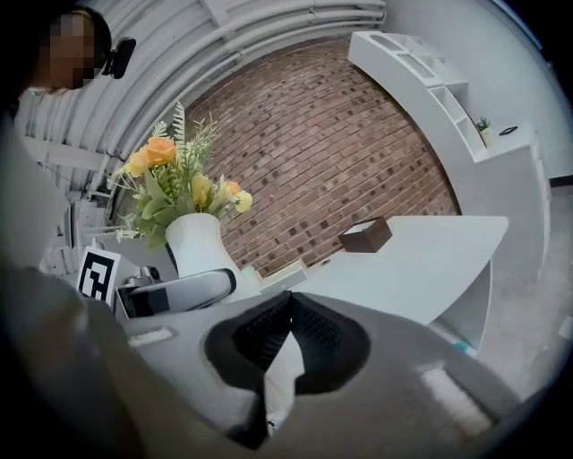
Roughly how far is the spot at (363, 144) from the vase at (198, 245) in the actual scene? A rough figure will do. Tell me briefly.
About 98 centimetres apart.

Estimate the true distance between the spot at (372, 117) and the spot at (250, 124). A rough figure will do. Tell me briefly.
I get 86 centimetres.

Which is at less depth: the spot at (334, 204) or the vase at (198, 245)? Tell me briefly.
That would be the vase at (198, 245).

Which one's further back, the spot at (372, 117) or the spot at (397, 241)? Tell me briefly.
The spot at (372, 117), by depth.

Distance of the spot at (250, 124) from camera < 40 centimetres?
nope

